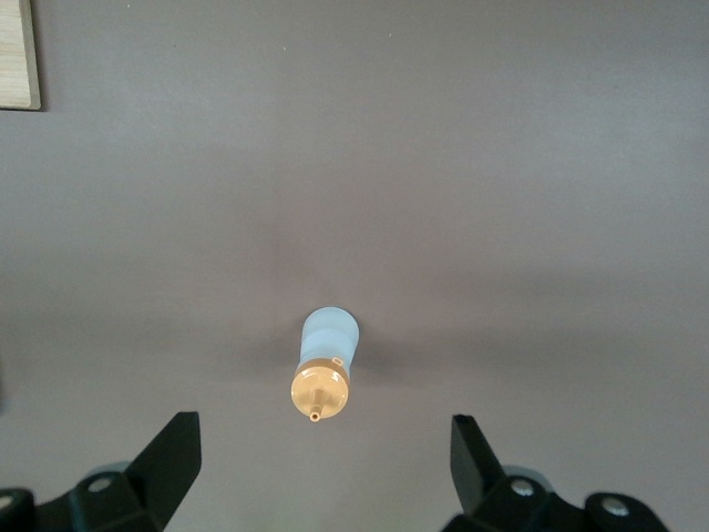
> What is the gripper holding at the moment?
Nothing
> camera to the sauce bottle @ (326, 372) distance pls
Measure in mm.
About 391 mm.
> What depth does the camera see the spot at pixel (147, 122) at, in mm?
The spot at pixel (147, 122) sits about 495 mm away.
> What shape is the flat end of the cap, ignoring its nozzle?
Round
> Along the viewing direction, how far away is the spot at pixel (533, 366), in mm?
It's about 552 mm away.
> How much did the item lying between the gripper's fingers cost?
The photo doesn't show its price, so I can't tell.
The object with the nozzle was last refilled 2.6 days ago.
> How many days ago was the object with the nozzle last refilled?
2.6 days ago
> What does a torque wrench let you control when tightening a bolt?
It lets you control how much twisting force is applied to the bolt.
